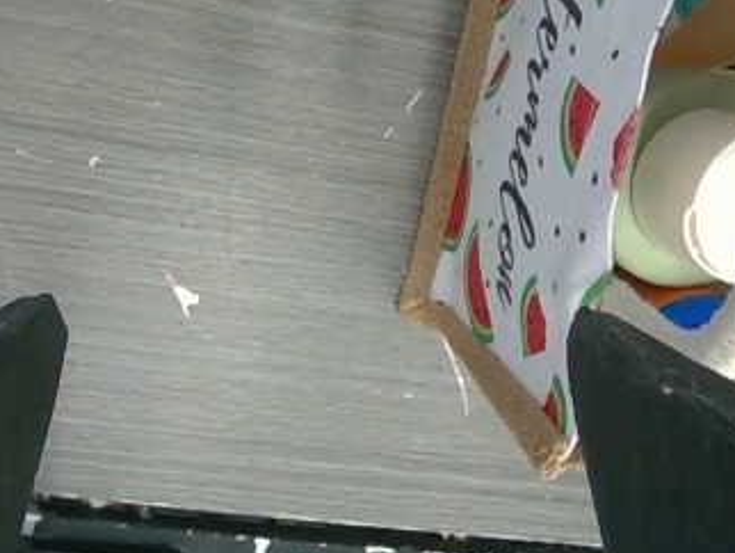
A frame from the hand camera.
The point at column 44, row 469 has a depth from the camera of 39 cm.
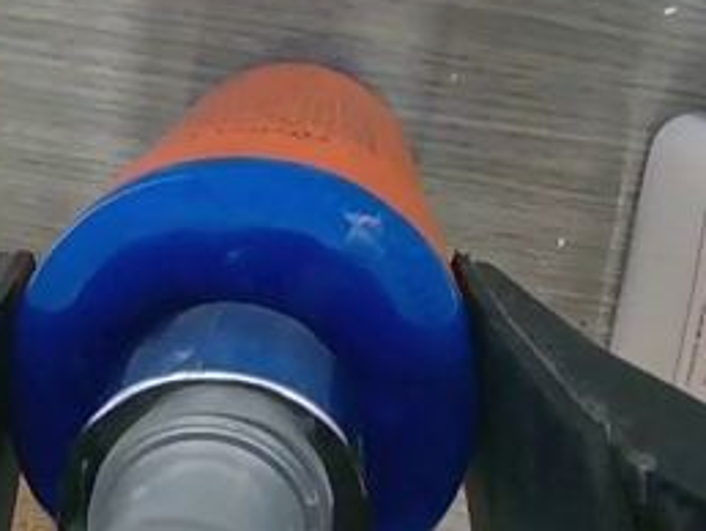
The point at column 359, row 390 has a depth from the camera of 12 cm.
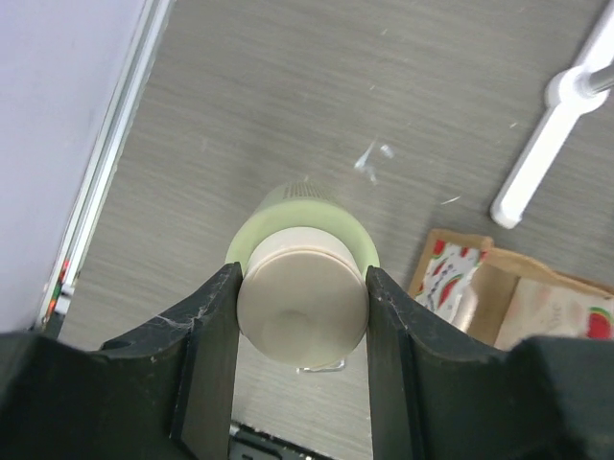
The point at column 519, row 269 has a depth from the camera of 38 cm.
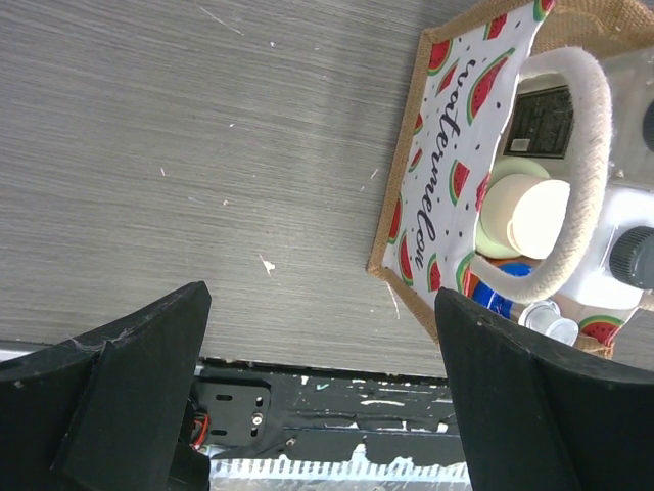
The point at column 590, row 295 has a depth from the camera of 24 cm.
